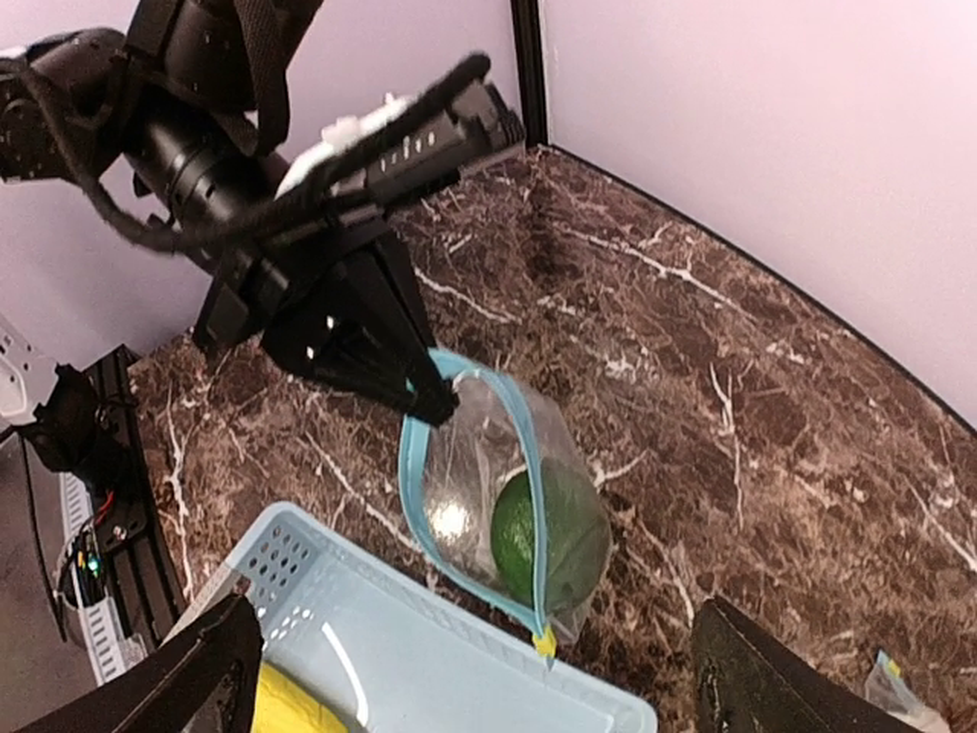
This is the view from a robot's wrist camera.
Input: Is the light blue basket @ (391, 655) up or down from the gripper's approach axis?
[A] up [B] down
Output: B
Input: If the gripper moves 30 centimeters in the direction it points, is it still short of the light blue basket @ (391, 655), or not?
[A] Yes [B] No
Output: B
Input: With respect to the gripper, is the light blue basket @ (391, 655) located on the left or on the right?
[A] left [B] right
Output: A
